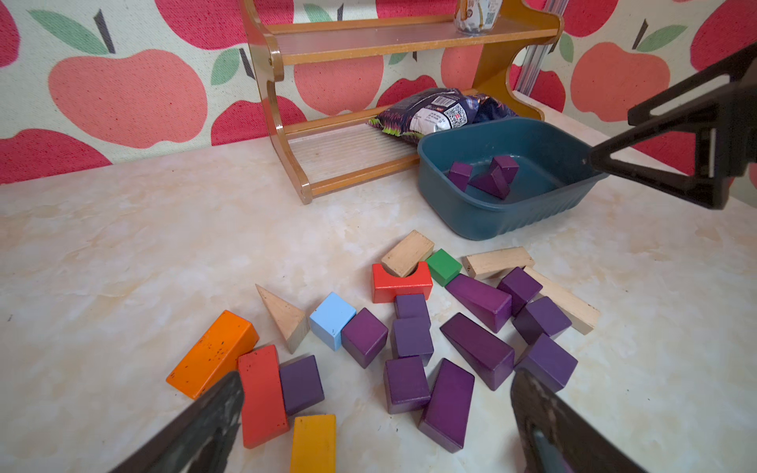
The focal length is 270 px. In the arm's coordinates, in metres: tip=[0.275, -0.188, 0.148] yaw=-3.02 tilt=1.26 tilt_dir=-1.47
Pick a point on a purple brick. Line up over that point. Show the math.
Purple brick: at (442, 424)
Spot straight below the gripper: (364, 449)
Gap right in the picture ≈ 0.055 m
Gap up in the picture ≈ 0.010 m
Picture right, in the arm's axes = (cos(yaw), sin(yaw)) = (cos(-3.02), sin(-3.02)) = (-0.993, -0.121)
Picture up, in the arm's axes = (-sin(yaw), cos(yaw)) = (0.121, -0.993)
Move = gap right · picture right + gap up · picture up = 0.055 · (-0.993, -0.121) + 0.010 · (0.121, -0.993) = (-0.053, -0.017) m
Goal = tip + move = (0.275, -0.188) + (-0.053, -0.017) = (0.222, -0.205) m
Length of the move = √((-0.053)² + (-0.017)²) = 0.056 m
Lined up to begin with (within 0.02 m)? 0.056 ≥ 0.02, so no
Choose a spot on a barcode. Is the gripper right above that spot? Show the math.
Barcode: at (442, 101)
Spot straight below the gripper: (364, 449)
Gap right in the picture ≈ 0.115 m
Gap up in the picture ≈ 0.408 m
Picture right, in the arm's axes = (cos(yaw), sin(yaw)) = (cos(-3.02), sin(-3.02)) = (-0.993, -0.121)
Picture up, in the arm's axes = (-sin(yaw), cos(yaw)) = (0.121, -0.993)
Move = gap right · picture right + gap up · picture up = 0.115 · (-0.993, -0.121) + 0.408 · (0.121, -0.993) = (-0.065, -0.419) m
Goal = tip + move = (0.275, -0.188) + (-0.065, -0.419) = (0.210, -0.607) m
Length of the move = √((-0.065)² + (-0.419)²) = 0.424 m
Lined up (within 0.02 m)? 0.424 ≥ 0.02, so no
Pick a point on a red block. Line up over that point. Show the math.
Red block: at (390, 286)
Spot straight below the gripper: (364, 449)
Gap right in the picture ≈ 0.022 m
Gap up in the picture ≈ 0.114 m
Picture right, in the arm's axes = (cos(yaw), sin(yaw)) = (cos(-3.02), sin(-3.02)) = (-0.993, -0.121)
Picture up, in the arm's axes = (-sin(yaw), cos(yaw)) = (0.121, -0.993)
Move = gap right · picture right + gap up · picture up = 0.022 · (-0.993, -0.121) + 0.114 · (0.121, -0.993) = (-0.008, -0.116) m
Goal = tip + move = (0.275, -0.188) + (-0.008, -0.116) = (0.267, -0.304) m
Length of the move = √((-0.008)² + (-0.116)²) = 0.116 m
Lined up to begin with (within 0.02 m)? 0.116 ≥ 0.02, so no
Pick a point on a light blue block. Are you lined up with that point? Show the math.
Light blue block: at (335, 312)
Spot straight below the gripper: (364, 449)
Gap right in the picture ≈ -0.028 m
Gap up in the picture ≈ 0.086 m
Picture right, in the arm's axes = (cos(yaw), sin(yaw)) = (cos(-3.02), sin(-3.02)) = (-0.993, -0.121)
Picture up, in the arm's axes = (-sin(yaw), cos(yaw)) = (0.121, -0.993)
Move = gap right · picture right + gap up · picture up = -0.028 · (-0.993, -0.121) + 0.086 · (0.121, -0.993) = (0.038, -0.082) m
Goal = tip + move = (0.275, -0.188) + (0.038, -0.082) = (0.313, -0.270) m
Length of the move = √(0.038² + (-0.082)²) = 0.090 m
Lined up (within 0.02 m)? 0.090 ≥ 0.02, so no
